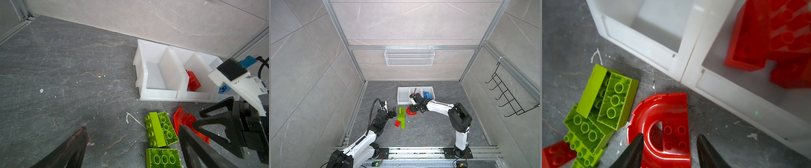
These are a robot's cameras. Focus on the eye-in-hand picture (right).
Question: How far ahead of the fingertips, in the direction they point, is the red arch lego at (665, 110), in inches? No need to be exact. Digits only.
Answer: 1

